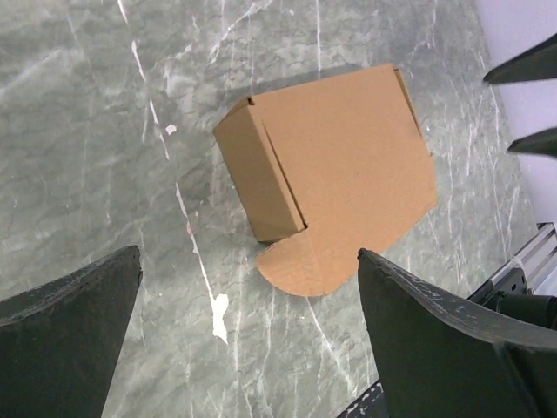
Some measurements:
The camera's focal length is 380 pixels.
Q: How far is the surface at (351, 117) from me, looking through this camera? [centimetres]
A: 29
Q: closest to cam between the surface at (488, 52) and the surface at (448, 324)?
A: surface at (448, 324)
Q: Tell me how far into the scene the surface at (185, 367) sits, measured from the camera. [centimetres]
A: 24
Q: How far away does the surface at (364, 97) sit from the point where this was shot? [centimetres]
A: 31
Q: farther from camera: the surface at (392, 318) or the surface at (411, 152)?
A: surface at (411, 152)
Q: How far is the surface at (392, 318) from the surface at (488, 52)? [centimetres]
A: 67
